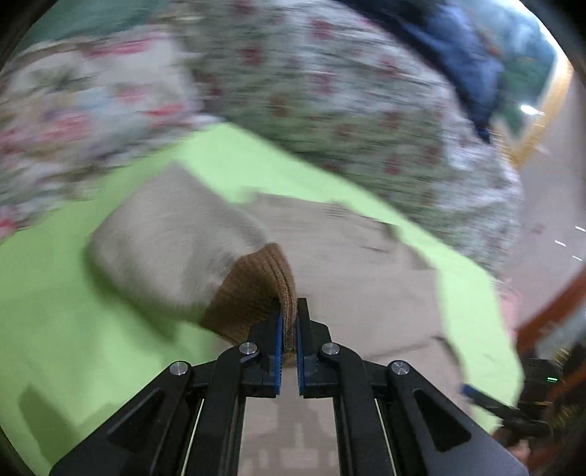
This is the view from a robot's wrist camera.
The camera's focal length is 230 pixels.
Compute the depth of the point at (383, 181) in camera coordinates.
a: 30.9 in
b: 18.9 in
b
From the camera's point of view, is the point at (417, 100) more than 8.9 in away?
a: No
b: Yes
b
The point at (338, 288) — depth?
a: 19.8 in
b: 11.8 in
b
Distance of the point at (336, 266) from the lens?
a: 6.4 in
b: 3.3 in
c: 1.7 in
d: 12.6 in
d
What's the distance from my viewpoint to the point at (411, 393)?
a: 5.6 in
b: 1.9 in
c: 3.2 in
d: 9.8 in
b
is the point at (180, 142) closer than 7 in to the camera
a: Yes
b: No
b
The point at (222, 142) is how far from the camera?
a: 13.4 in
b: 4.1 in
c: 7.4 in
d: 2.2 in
a
